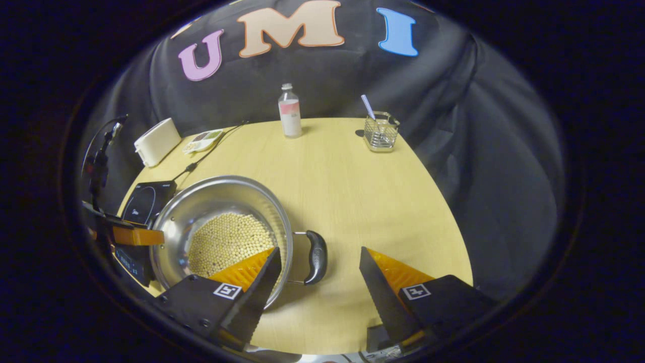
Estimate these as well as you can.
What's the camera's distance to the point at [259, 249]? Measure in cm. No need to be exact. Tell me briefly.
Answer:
From the lens, the point at [259, 249] is about 24 cm away.
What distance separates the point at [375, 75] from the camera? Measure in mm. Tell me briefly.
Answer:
The range from the camera to the point at [375, 75] is 440 mm.
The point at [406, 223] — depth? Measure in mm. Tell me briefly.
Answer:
The depth of the point at [406, 223] is 267 mm.
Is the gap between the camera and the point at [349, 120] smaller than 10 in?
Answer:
no
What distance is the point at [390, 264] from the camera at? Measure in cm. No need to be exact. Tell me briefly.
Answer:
The estimated depth of the point at [390, 264] from the camera is 10 cm.
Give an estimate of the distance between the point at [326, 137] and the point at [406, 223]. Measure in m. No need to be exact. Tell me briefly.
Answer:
The distance separating the point at [326, 137] and the point at [406, 223] is roughly 0.37 m.
